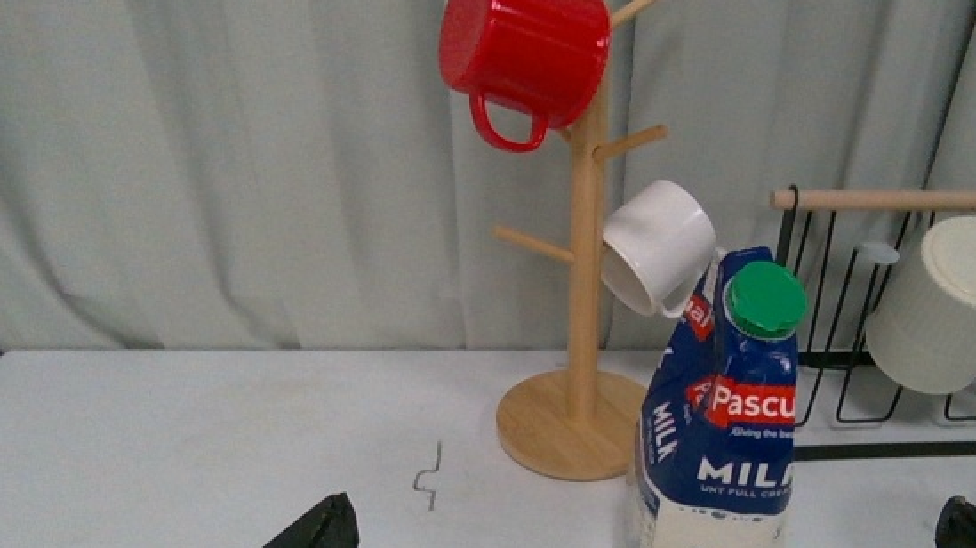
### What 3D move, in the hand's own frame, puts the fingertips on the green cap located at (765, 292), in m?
0.069 meters right, then 0.050 meters down, then 0.175 meters forward

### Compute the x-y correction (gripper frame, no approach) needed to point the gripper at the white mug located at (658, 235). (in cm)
5.0 centimeters right, then 9.4 centimeters down

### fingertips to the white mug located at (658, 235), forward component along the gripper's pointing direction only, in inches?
14.0 inches

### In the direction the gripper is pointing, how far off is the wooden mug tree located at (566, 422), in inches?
13.6 inches

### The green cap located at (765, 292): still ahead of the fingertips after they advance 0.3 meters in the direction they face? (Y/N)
N

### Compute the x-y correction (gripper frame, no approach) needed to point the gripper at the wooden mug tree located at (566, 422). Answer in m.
0.010 meters left, then 0.233 meters down

